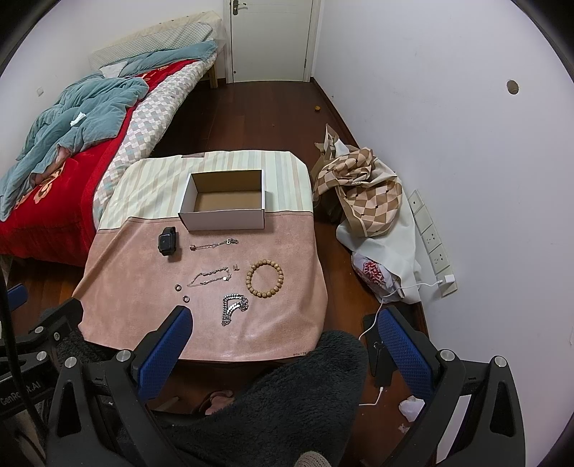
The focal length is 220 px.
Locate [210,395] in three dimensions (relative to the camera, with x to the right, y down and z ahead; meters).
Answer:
(-0.261, 0.523, 0.603)

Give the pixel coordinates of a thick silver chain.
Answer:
(234, 308)

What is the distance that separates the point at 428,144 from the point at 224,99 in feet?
5.970

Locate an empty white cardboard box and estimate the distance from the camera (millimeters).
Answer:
[224, 220], 451 millimeters

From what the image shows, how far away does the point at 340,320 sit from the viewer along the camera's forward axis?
32.72 inches

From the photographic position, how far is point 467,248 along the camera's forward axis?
1.775ft

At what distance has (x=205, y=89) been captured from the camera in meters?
1.832

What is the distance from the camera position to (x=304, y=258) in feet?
1.521

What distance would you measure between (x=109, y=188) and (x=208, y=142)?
3.234 feet

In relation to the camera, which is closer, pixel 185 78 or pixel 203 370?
pixel 203 370

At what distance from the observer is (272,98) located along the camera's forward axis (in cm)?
173.2

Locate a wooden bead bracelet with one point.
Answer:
(264, 276)

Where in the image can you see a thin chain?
[214,245]

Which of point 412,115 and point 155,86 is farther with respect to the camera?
point 155,86

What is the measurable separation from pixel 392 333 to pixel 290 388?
28.8cm

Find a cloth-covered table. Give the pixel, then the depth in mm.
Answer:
[136, 273], 413 mm

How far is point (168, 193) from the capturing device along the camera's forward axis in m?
0.519

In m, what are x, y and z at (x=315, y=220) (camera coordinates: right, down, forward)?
(0.145, -0.116, 1.058)

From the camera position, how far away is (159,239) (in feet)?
1.339

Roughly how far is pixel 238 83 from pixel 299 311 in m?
2.486

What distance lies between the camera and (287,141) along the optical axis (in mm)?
1392

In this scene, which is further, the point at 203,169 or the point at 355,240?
the point at 355,240

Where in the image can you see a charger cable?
(427, 284)
